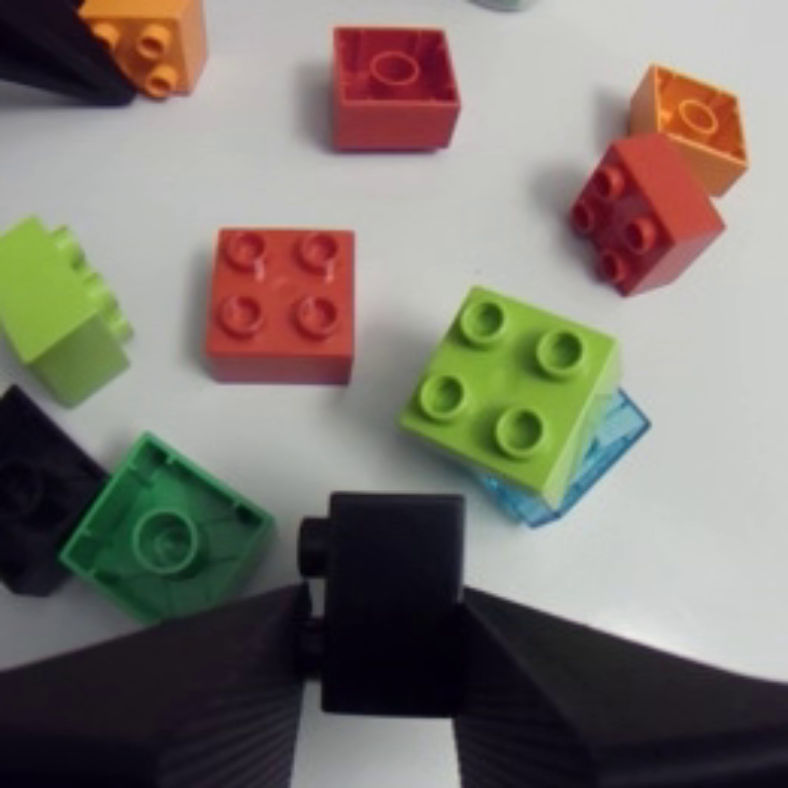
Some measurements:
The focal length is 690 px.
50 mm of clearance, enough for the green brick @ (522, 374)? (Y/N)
Y

